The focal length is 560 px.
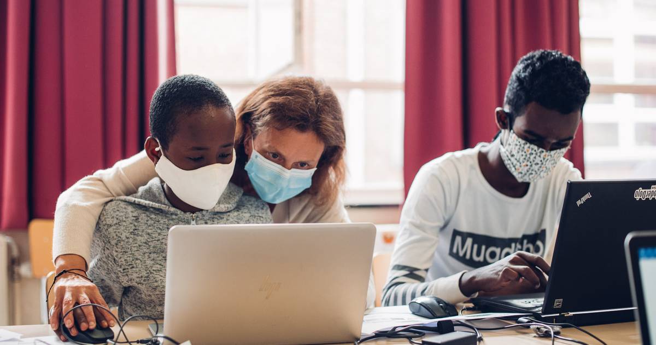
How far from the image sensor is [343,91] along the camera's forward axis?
297 centimetres

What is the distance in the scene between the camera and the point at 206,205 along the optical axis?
1297mm

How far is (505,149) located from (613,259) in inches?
23.1

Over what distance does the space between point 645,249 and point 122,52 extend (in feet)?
7.30

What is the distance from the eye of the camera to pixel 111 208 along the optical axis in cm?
130

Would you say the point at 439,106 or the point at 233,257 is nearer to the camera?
the point at 233,257

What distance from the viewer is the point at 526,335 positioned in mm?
1081

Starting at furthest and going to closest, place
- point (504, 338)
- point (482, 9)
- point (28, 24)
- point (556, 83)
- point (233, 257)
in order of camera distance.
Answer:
point (482, 9) → point (28, 24) → point (556, 83) → point (504, 338) → point (233, 257)

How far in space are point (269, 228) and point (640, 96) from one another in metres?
3.25

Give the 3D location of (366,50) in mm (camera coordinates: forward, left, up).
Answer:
(3781, -261, 826)

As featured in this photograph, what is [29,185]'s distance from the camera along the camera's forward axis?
2.35m

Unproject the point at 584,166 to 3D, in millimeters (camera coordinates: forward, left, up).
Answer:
(2922, -1341, 30)

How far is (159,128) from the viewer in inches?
47.8

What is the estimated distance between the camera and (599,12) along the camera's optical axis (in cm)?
349

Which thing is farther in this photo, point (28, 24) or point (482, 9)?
point (482, 9)

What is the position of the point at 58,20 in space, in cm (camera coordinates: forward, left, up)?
(235, 113, 64)

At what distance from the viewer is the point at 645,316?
63 cm

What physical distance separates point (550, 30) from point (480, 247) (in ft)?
5.53

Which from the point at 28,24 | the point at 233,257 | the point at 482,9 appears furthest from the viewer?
the point at 482,9

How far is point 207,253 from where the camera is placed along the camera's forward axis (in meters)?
0.85

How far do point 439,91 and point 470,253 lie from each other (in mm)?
1273

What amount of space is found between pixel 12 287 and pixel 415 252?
5.93 feet

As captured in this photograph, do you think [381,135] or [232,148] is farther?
[381,135]
